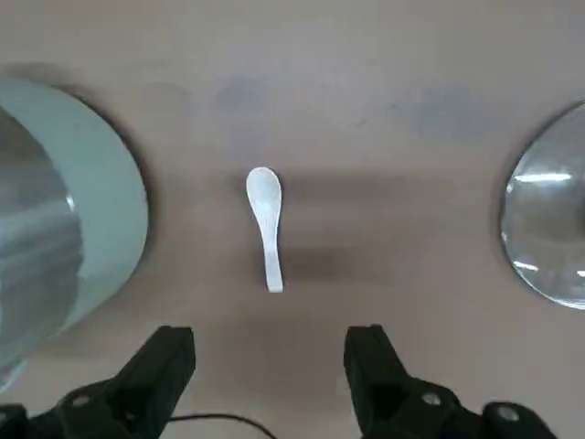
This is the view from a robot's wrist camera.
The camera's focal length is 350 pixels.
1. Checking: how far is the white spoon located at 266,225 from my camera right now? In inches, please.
The depth is 15 inches.
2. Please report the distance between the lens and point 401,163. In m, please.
I'd say 0.38 meters.
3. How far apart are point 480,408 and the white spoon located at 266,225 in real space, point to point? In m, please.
About 0.37 meters apart.
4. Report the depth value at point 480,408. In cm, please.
45 centimeters.
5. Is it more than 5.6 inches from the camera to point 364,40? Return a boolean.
true
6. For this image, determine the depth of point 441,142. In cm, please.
Depth: 37 centimeters.
